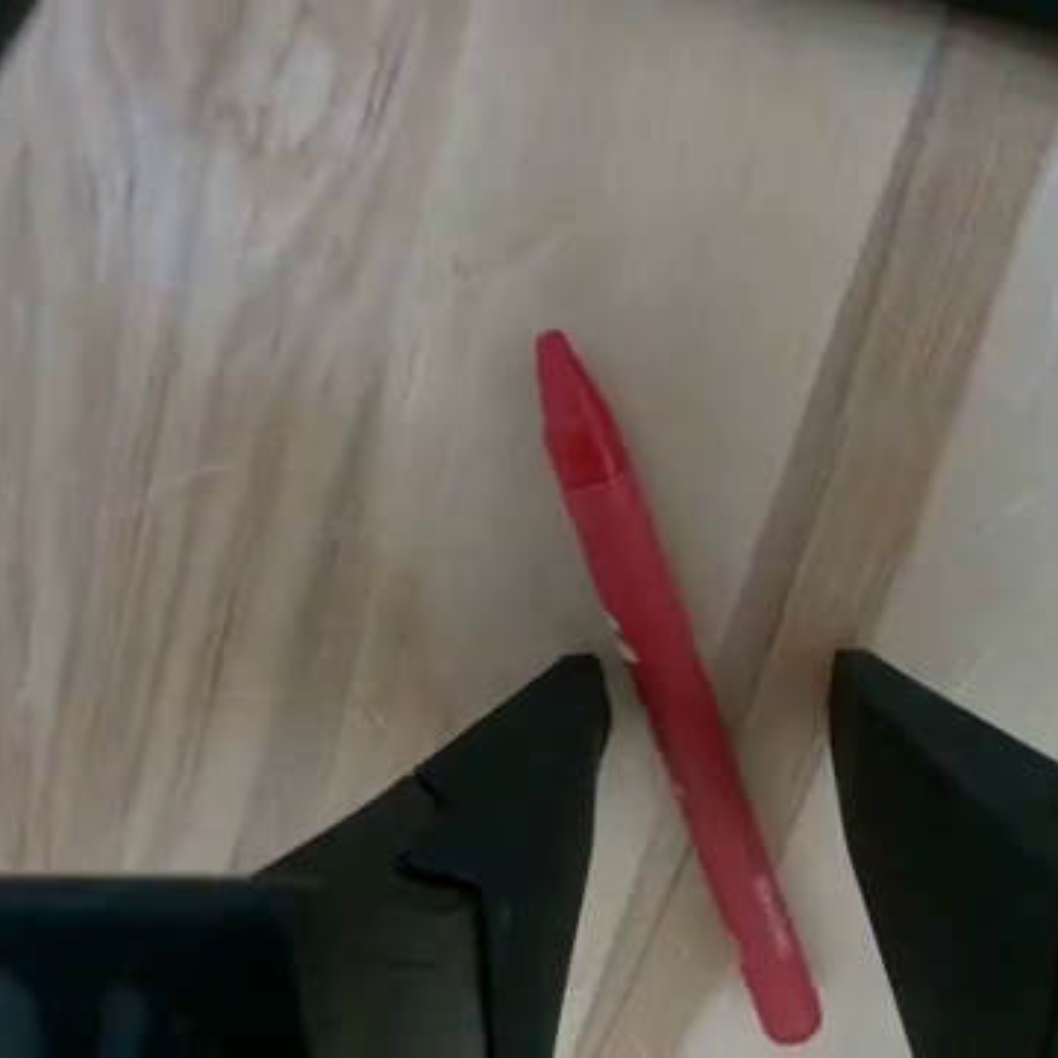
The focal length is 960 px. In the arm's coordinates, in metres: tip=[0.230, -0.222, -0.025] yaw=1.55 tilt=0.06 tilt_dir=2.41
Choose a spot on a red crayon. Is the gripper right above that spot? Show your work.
Red crayon: at (653, 706)
Where the gripper would land: (717, 704)
Gap right in the picture ≈ -0.008 m
Gap up in the picture ≈ 0.009 m
Picture right, in the arm's axes = (cos(yaw), sin(yaw)) = (cos(1.55), sin(1.55)) = (0.021, 1.000)
Picture up, in the arm's axes = (-sin(yaw), cos(yaw)) = (-1.000, 0.021)
Move = gap right × picture right + gap up × picture up = -0.008 × (0.021, 1.000) + 0.009 × (-1.000, 0.021) = (-0.009, -0.008) m
Goal = tip + move = (0.230, -0.222) + (-0.009, -0.008) = (0.221, -0.230) m
Length of the move = √((-0.009)² + (-0.008)²) = 0.012 m
Lined up (within 0.02 m)? 0.012 < 0.02, so yes
